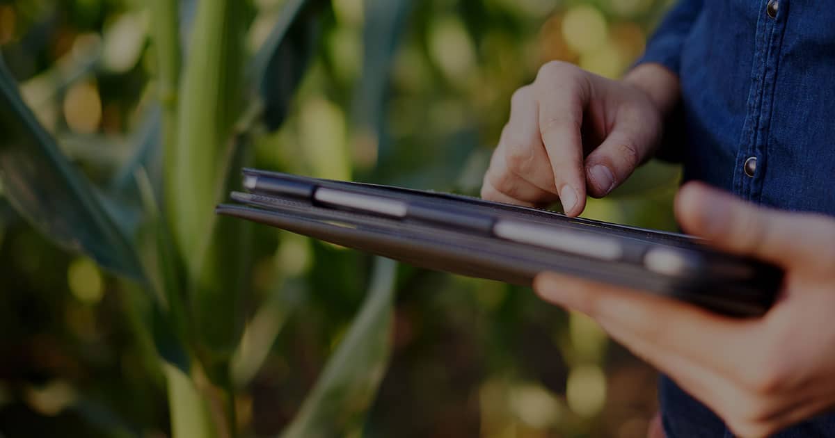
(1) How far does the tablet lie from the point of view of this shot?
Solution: 41.2 centimeters
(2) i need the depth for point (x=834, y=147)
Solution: 52.1 centimeters
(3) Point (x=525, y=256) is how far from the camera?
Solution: 40.4 centimeters
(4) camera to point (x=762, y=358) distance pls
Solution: 38.7 centimeters
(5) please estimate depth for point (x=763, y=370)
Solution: 38.8 centimeters
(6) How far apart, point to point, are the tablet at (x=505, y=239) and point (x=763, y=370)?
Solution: 11.5 centimeters
